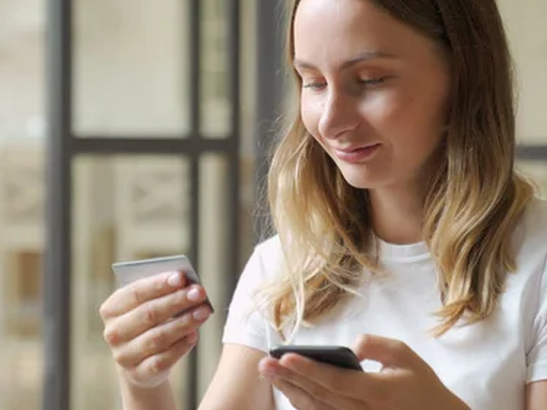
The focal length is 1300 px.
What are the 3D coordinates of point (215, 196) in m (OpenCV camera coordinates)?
(-0.12, -0.02, 2.66)

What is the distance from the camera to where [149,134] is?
262 cm

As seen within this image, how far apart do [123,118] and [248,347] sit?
116 centimetres

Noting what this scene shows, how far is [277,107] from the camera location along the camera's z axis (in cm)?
255

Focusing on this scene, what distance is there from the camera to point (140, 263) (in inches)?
52.6

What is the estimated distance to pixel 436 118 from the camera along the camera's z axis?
4.57 feet

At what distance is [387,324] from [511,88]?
0.99ft

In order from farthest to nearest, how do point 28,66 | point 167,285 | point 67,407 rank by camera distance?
1. point 28,66
2. point 67,407
3. point 167,285

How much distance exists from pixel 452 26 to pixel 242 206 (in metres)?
1.32

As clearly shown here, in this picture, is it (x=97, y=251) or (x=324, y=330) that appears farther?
(x=97, y=251)

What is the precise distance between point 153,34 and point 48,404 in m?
0.77

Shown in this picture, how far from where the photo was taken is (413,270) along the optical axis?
145 cm

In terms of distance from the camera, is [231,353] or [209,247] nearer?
[231,353]

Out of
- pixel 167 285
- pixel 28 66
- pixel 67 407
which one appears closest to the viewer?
pixel 167 285

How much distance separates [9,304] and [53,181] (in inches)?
153

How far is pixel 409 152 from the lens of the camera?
4.49 feet

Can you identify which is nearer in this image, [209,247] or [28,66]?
[209,247]

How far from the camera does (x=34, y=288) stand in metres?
6.72

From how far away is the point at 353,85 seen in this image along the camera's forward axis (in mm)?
1353

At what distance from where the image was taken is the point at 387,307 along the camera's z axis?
1445 mm

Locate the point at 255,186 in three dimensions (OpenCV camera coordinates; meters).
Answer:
(-0.03, -0.04, 2.57)

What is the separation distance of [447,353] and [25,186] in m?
4.19

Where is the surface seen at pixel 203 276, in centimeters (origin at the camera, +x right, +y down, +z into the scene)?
(-14, 15, 265)
